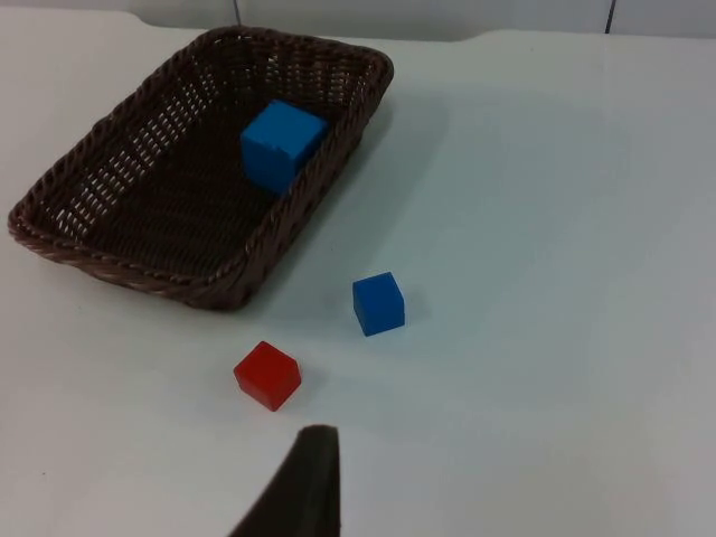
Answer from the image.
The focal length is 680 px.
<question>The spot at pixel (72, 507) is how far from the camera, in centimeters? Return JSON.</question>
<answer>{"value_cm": 41.1}</answer>
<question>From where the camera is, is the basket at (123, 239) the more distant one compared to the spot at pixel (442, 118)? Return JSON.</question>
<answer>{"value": false}</answer>
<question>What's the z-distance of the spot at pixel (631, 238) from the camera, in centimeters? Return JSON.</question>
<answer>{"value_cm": 52.1}</answer>
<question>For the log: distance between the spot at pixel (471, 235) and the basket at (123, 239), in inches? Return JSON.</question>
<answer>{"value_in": 10.7}</answer>
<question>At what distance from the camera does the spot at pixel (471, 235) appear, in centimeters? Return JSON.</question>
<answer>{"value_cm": 53.4}</answer>
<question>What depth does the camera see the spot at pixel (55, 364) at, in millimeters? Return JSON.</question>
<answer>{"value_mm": 479}</answer>
